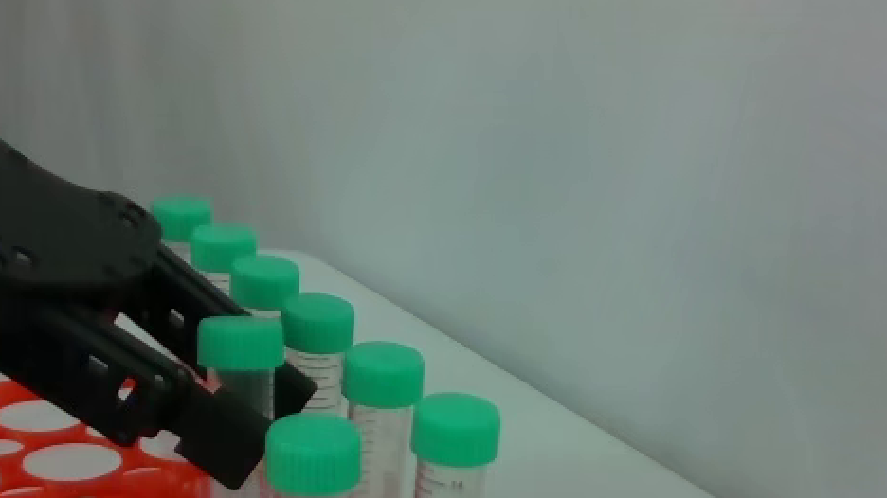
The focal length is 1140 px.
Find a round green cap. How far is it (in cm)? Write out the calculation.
Position in the image: (453, 432)
Opposite edges: (413, 424), (499, 435)
Size in the image = √((499 - 413)² + (435 - 424)²) = 87 px
Real size ≈ 1.9 cm
Depth = focal length × real size / size in the image = 1140 × 1.9 / 87 = 24.9 cm
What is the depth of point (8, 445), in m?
0.399
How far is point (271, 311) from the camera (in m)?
0.334
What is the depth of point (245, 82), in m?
0.773
